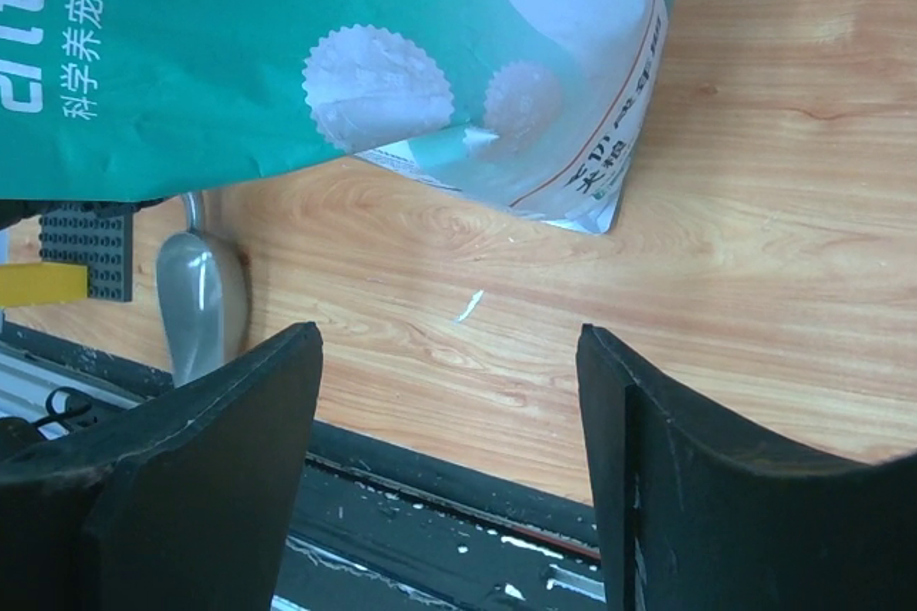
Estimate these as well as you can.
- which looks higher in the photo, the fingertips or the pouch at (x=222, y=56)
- the pouch at (x=222, y=56)
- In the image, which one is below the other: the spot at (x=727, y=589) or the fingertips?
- the spot at (x=727, y=589)
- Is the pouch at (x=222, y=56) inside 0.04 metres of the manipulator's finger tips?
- nope
